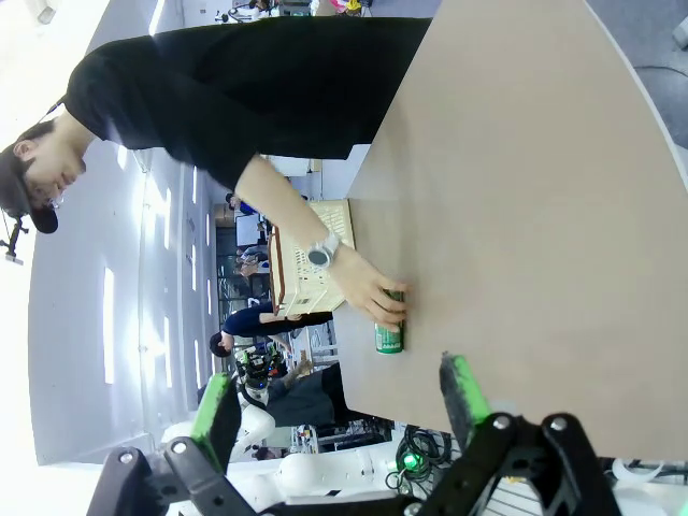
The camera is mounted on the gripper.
Query: Is the spot at (x=137, y=177) further away from the camera than the spot at (x=151, y=127)?
Result: yes
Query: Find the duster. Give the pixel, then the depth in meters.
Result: I don't see any duster in this image.
Query: How much depth separates the can near (x=389, y=335) from the spot at (x=139, y=335)?
Result: roughly 2.66 m
Query: Tell me: the spot at (x=182, y=234) or the spot at (x=490, y=95), which is nearer the camera?
Result: the spot at (x=490, y=95)
